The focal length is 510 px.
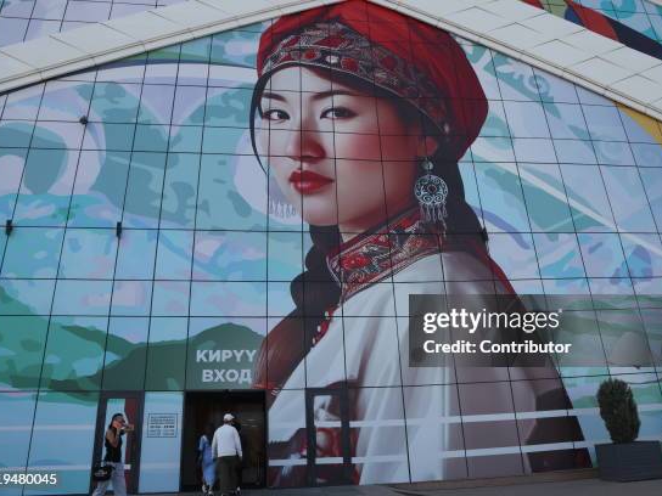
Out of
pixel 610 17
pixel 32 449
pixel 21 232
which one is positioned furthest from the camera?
pixel 610 17

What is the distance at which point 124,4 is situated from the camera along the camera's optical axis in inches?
731

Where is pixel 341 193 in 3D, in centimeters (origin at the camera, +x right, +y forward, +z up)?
(32, 1571, 168)

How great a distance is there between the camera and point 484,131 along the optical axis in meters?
17.3

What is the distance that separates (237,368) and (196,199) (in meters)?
5.17

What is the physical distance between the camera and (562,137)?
17561mm

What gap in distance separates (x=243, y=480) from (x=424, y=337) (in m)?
6.22

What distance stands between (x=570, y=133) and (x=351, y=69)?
26.3 feet

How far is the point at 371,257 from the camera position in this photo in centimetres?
1498

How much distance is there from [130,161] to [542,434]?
14.0 meters

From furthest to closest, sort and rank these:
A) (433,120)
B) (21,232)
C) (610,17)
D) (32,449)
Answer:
(610,17) → (433,120) → (21,232) → (32,449)

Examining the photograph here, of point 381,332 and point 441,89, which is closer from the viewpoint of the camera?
point 381,332

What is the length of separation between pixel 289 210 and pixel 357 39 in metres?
7.50

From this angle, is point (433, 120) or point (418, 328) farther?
point (433, 120)

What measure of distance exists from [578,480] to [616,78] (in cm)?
1431

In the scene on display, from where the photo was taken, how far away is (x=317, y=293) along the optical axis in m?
14.4

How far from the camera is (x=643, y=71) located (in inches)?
748

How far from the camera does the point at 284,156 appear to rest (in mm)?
15989

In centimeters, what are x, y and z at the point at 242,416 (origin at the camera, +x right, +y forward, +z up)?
(-245, 1417, -469)

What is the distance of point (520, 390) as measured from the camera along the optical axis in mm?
13781

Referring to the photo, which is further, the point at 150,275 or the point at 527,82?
the point at 527,82

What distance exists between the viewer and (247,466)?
1372 cm

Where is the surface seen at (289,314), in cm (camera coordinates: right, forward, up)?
(-116, 1404, -183)
